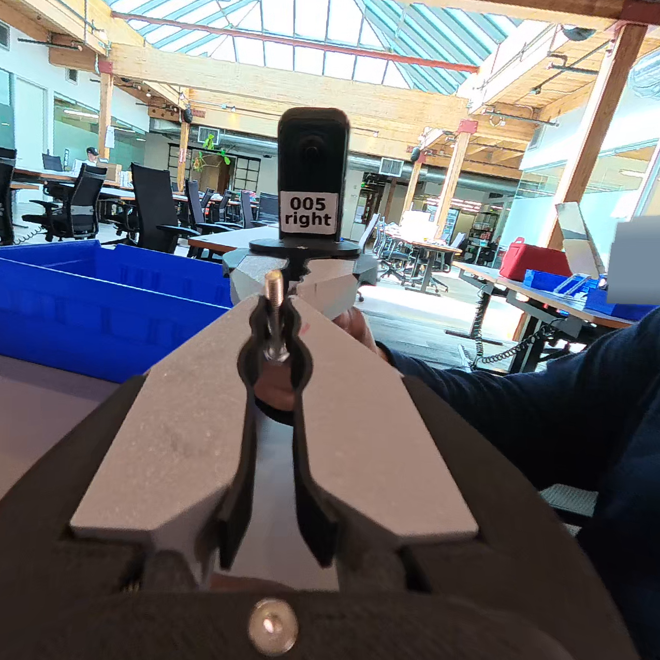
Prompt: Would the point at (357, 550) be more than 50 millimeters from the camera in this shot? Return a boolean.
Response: true

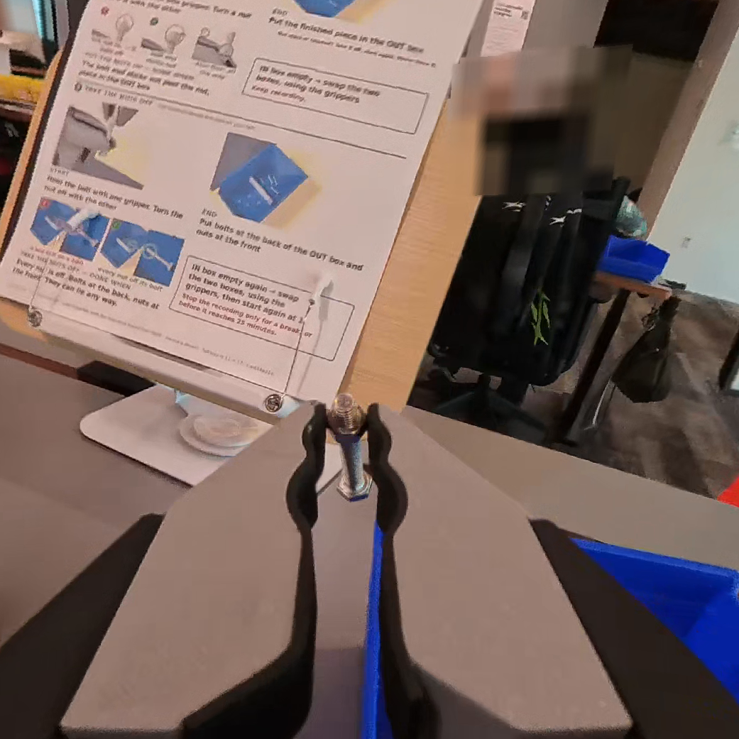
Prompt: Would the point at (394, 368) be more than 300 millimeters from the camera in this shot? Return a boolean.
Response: true

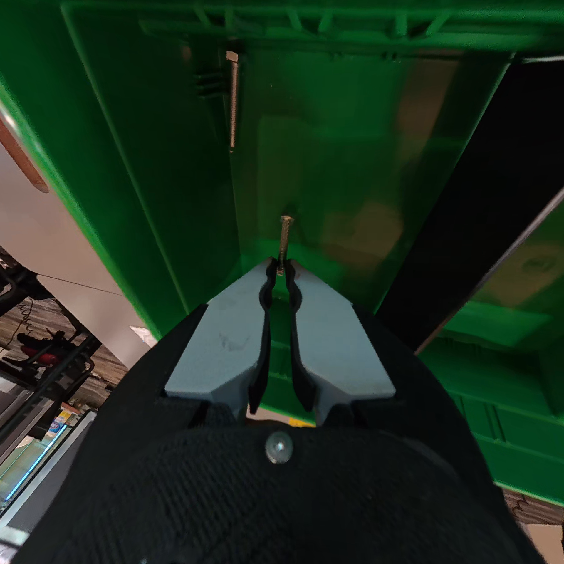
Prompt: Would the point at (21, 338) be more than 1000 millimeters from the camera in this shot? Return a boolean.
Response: true

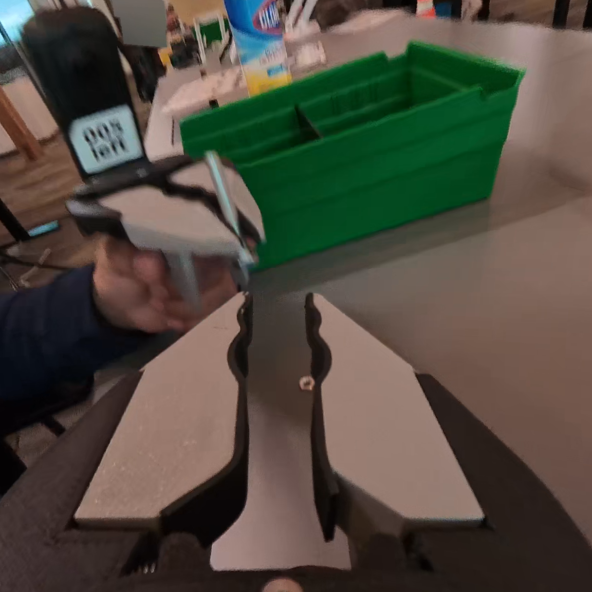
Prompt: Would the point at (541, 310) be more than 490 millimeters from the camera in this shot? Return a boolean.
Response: false

